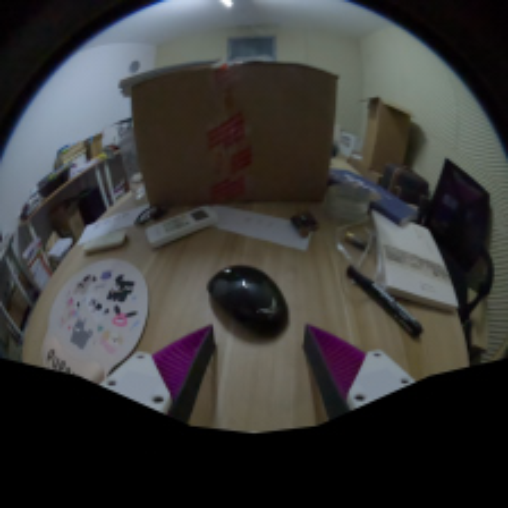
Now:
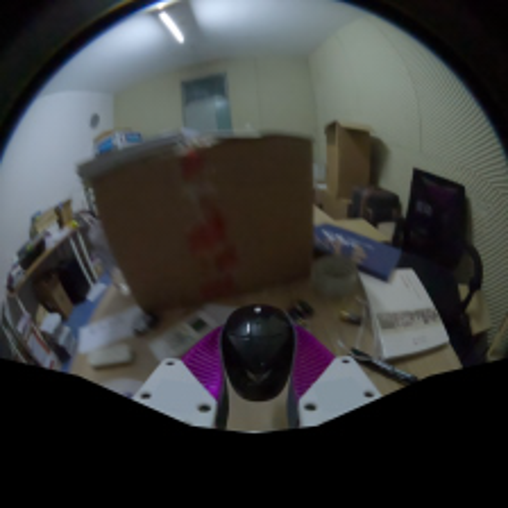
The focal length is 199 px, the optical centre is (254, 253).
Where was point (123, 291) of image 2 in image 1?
[138, 195]
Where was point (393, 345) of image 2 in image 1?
[397, 278]
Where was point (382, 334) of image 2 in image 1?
[387, 263]
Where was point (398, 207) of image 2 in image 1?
[426, 193]
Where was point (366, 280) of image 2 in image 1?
[378, 216]
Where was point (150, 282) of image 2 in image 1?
[164, 175]
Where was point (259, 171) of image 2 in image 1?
[283, 87]
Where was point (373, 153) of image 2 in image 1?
[411, 138]
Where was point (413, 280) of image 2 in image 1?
[427, 236]
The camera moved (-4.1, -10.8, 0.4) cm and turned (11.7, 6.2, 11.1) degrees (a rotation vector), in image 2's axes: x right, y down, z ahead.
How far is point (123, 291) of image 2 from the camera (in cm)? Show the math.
In image 1: (138, 195)
Lens distortion: too large to triangulate
Estimated depth ≈ 47.0 cm
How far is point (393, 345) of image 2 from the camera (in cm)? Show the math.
In image 1: (397, 278)
Lens distortion: too large to triangulate
Estimated depth ≈ 23.8 cm
